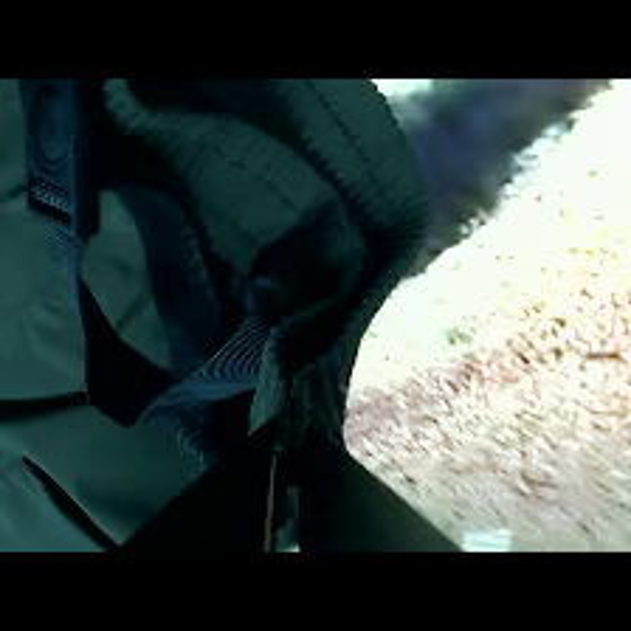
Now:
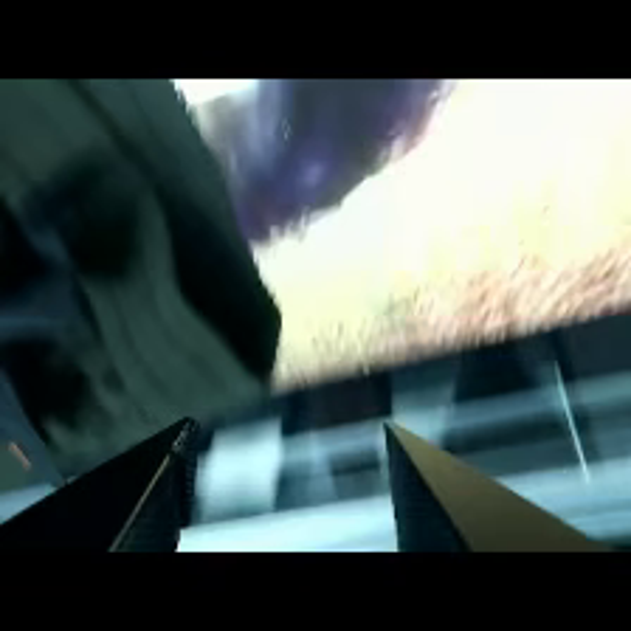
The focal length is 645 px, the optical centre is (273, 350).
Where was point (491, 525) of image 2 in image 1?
on the gripper
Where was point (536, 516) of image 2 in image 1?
on the gripper
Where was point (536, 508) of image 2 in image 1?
on the gripper
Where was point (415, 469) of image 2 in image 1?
on the gripper
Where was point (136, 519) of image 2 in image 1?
on the gripper
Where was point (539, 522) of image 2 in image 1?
on the gripper
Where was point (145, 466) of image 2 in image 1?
on the gripper
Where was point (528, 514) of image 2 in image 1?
on the gripper
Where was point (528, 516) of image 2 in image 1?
on the gripper
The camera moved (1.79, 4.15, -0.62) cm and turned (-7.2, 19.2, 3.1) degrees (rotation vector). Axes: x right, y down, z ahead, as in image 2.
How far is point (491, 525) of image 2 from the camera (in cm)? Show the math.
Same point in image 1: it moves with the camera, so can't triangulate
Estimated depth ≈ 13.5 cm
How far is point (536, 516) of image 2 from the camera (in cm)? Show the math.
Same point in image 1: it moves with the camera, so can't triangulate
Estimated depth ≈ 13.1 cm
